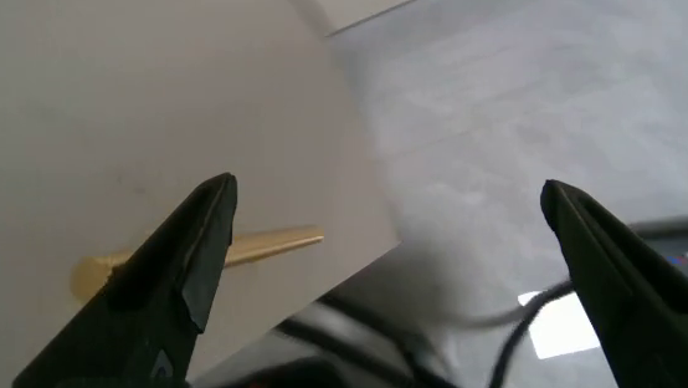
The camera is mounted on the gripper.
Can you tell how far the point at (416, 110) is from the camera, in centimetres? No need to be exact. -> ~77 centimetres
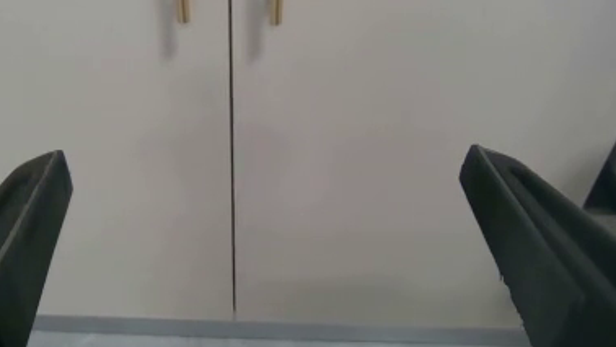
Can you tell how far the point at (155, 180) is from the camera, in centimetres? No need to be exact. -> ~58 centimetres
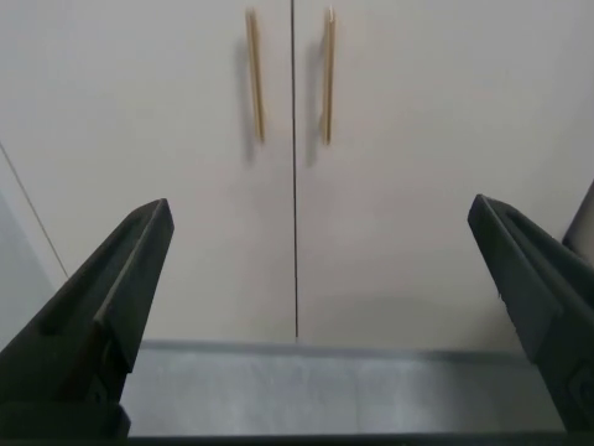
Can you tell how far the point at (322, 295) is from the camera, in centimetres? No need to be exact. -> ~69 centimetres
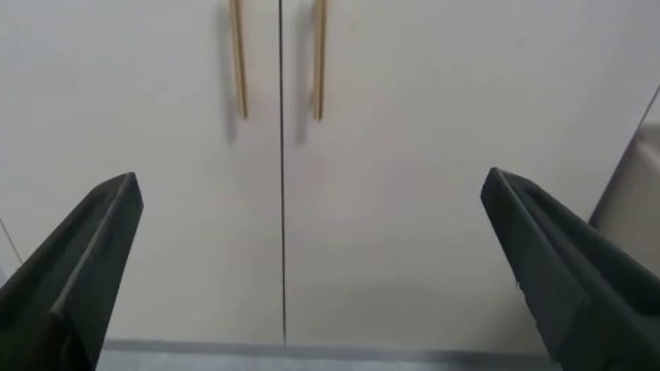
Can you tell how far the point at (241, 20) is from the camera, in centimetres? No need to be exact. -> ~43 centimetres
